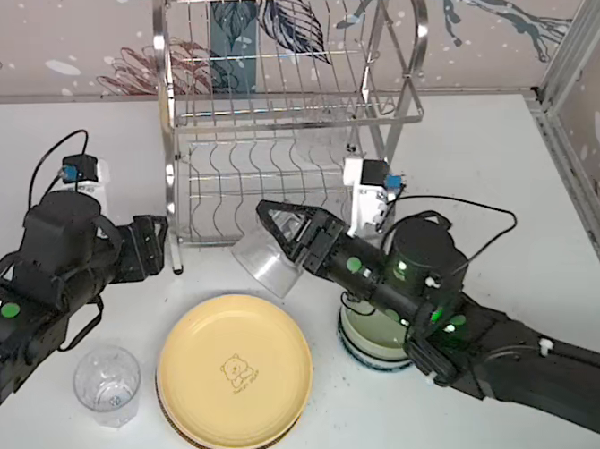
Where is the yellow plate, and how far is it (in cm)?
(234, 373), 86.2 cm
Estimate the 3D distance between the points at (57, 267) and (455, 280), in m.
0.369
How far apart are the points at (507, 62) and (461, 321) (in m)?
0.735
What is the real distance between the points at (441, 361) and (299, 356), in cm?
26.6
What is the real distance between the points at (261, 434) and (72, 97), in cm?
73.1
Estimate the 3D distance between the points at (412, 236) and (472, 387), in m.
0.151
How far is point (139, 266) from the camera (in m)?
0.699
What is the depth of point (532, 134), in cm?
118.7
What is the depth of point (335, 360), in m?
0.904
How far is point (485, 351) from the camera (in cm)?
59.4
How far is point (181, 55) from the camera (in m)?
1.219
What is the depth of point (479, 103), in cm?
122.1
